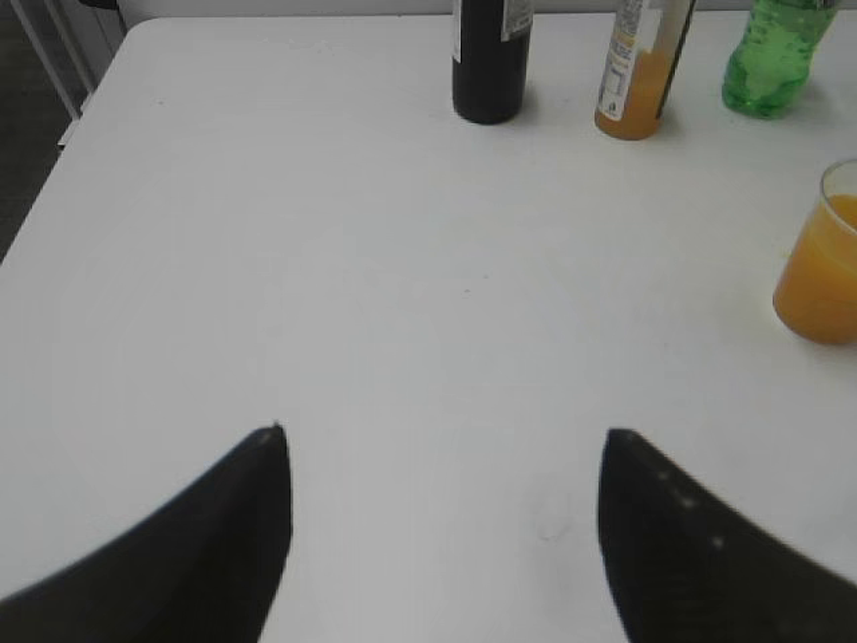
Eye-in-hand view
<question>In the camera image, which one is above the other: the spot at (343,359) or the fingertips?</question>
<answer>The spot at (343,359).</answer>
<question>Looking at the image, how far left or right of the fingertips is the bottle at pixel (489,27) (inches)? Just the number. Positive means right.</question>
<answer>+1.5</answer>
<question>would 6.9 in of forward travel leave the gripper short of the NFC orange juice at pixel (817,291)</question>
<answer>Yes.</answer>
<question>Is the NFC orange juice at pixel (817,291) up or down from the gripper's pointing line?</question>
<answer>down</answer>
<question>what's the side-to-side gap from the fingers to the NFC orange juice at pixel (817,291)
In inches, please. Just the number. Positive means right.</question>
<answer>+8.4</answer>
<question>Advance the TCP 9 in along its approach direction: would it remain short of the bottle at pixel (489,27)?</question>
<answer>Yes.</answer>
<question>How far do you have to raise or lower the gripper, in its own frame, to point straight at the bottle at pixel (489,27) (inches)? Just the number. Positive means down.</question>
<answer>-3.4</answer>
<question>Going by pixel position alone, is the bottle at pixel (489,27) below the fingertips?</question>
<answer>No.</answer>
